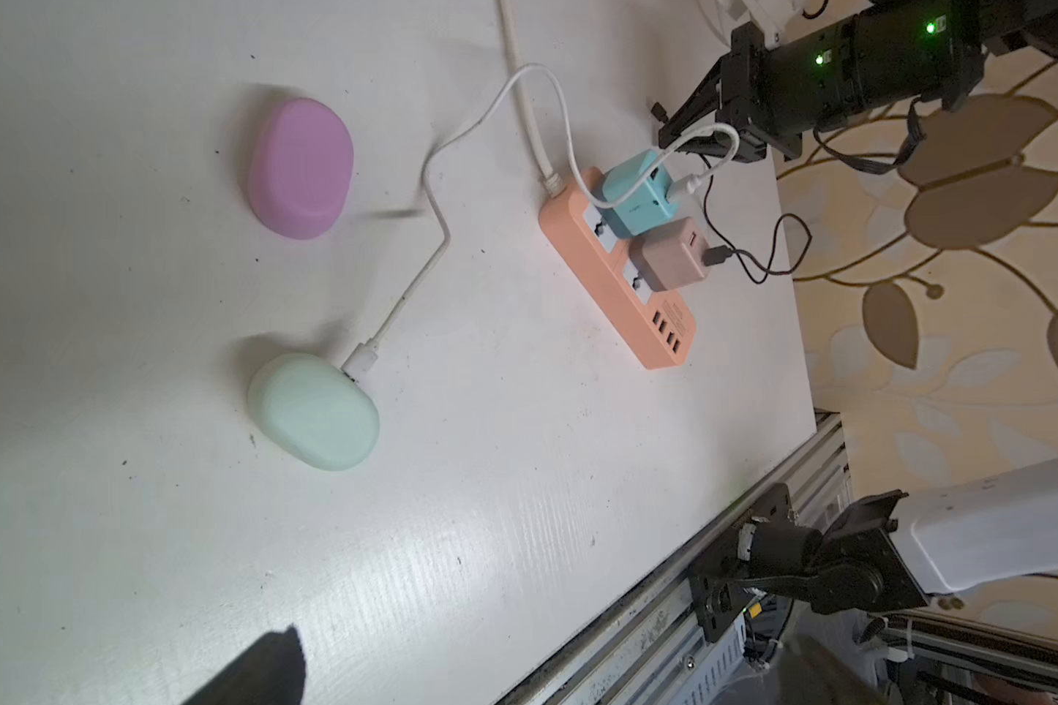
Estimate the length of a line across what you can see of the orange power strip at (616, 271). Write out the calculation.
Real size: about 16.2 cm
Endpoints: (558, 195), (684, 360)
Apparent size = sqrt((684 - 558)^2 + (360 - 195)^2) = 208 px
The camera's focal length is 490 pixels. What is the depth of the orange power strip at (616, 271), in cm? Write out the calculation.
Distance = focal length * real size / apparent size = 490 * 16.2 / 208 = 38.2 cm
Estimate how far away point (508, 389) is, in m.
0.32
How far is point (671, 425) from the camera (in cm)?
43.3
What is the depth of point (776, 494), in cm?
53.4
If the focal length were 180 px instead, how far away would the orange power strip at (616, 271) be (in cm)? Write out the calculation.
Distance = focal length * real size / apparent size = 180 * 16.2 / 208 = 14.0 cm
